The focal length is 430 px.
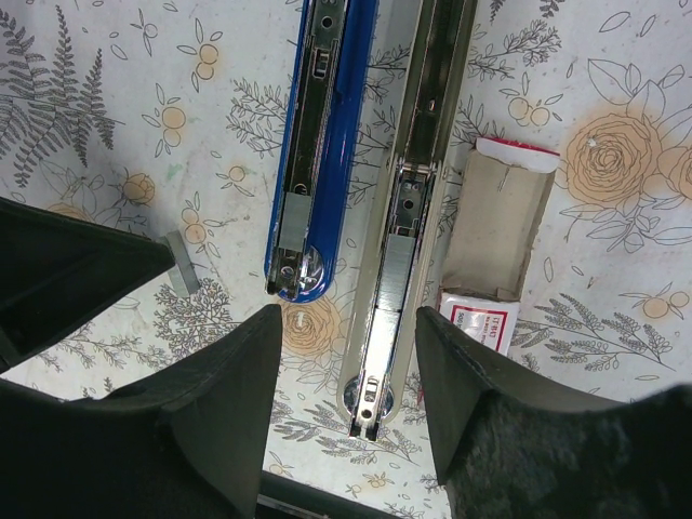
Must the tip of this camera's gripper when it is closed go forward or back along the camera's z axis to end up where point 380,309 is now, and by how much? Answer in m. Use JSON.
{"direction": "forward", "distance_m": 0.049}

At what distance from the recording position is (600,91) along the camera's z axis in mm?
185

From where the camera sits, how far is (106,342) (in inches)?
10.26

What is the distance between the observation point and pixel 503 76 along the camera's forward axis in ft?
0.622

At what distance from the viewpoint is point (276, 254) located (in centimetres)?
19.7

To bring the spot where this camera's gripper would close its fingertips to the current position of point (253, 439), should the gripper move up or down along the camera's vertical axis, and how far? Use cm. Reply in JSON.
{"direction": "down", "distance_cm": 2.6}

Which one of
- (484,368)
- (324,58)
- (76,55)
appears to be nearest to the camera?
(484,368)

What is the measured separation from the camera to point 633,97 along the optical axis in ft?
0.605

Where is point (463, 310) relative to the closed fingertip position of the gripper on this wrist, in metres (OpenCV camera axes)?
(0.056, 0.004, 0.056)

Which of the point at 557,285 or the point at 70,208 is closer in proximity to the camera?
the point at 557,285

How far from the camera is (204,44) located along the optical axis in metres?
0.205

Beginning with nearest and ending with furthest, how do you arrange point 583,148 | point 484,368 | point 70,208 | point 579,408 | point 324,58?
point 579,408 < point 484,368 < point 324,58 < point 583,148 < point 70,208

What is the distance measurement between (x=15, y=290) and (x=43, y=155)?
0.101 metres

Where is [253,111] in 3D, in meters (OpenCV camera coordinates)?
(-0.048, -0.076, 0.210)

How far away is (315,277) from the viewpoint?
0.216 metres

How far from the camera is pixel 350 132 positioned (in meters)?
0.198

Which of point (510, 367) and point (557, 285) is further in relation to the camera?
point (557, 285)

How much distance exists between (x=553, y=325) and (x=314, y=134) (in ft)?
0.501

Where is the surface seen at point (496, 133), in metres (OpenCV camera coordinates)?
(0.069, -0.061, 0.197)

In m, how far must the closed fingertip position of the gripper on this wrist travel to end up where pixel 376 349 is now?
0.058

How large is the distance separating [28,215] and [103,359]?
0.128m

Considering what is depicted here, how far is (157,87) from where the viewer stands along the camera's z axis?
0.700 ft

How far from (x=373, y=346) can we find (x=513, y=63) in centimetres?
14.3

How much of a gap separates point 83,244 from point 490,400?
0.615ft

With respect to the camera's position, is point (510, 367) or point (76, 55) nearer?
point (510, 367)

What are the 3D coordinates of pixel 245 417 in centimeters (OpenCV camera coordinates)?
(-2.5, 3.6, 10.0)

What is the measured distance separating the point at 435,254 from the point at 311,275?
63 millimetres
